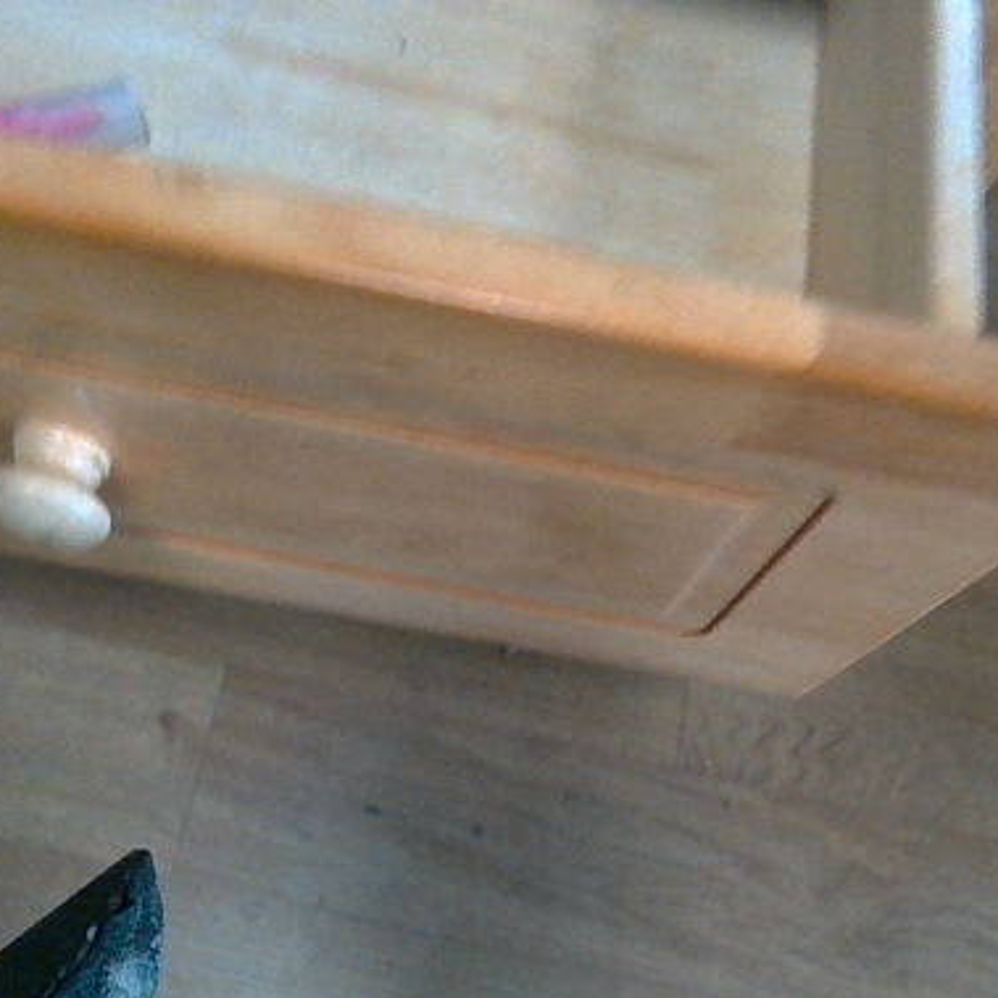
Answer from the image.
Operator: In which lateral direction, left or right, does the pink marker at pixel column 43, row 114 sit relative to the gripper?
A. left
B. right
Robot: A. left
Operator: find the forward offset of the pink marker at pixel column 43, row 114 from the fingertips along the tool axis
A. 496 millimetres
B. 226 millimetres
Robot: B. 226 millimetres
